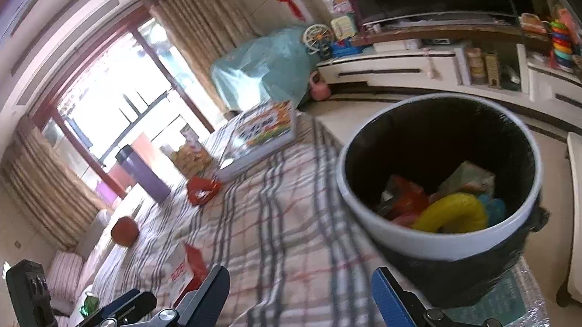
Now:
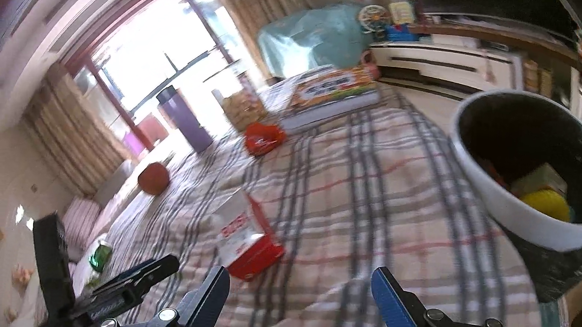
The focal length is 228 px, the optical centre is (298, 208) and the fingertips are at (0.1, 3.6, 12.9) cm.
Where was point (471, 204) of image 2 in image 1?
[342, 234]
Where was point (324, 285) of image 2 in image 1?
[239, 312]
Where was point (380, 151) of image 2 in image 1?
[280, 194]
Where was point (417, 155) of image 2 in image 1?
[306, 193]
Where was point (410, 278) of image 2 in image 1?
[296, 301]
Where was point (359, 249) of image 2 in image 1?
[263, 280]
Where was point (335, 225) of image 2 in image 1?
[248, 262]
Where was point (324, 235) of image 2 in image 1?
[241, 271]
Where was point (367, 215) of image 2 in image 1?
[270, 251]
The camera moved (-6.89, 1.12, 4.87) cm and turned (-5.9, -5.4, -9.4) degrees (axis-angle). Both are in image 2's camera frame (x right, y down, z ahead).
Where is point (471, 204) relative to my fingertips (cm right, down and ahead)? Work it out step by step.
Same point in image 1: (342, 234)
Lens distortion: too large to triangulate
Depth by eye ≈ 12.2 cm
Right of the camera ≈ 11.7 cm
Down from the camera ≈ -0.3 cm
From the fingertips = (right, down, depth) - fingertips = (11.7, -0.3, 12.2) - (0.1, 3.6, 12.9) = (11.6, -3.9, -0.7) cm
Is that point where the fingertips would close? no
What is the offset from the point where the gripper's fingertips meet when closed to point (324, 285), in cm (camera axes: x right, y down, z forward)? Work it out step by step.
Same point in image 1: (239, 312)
Lens distortion: too large to triangulate
Depth by eye ≈ 15.7 cm
Right of the camera ≈ 1.9 cm
Down from the camera ≈ 5.6 cm
From the fingertips = (right, down, depth) - fingertips = (1.9, 5.6, 15.7) - (0.1, 3.6, 12.9) = (1.8, 2.0, 2.8) cm
Is that point where the fingertips would close? no
